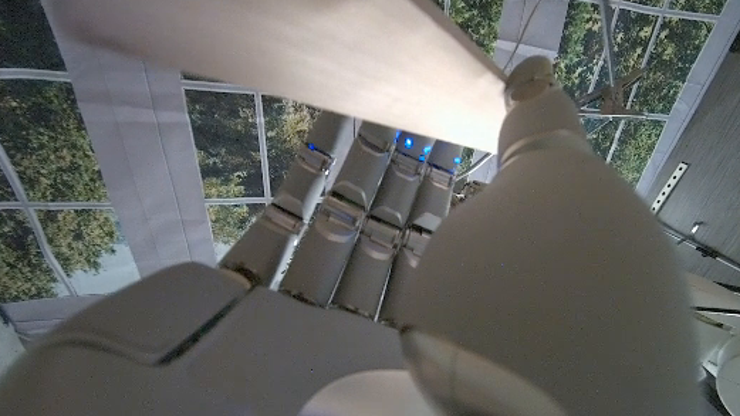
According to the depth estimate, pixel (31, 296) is 26.2 in from the camera.
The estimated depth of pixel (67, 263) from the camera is 25.5 in.
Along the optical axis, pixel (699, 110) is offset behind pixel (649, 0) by 34.6 in.
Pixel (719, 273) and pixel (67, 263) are 97.8 in apart.
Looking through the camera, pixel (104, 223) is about 24.8 in away.
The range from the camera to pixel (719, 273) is 57.4 in.
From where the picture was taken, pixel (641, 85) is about 29.8 in away.
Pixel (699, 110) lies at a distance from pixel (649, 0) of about 55.0 in.
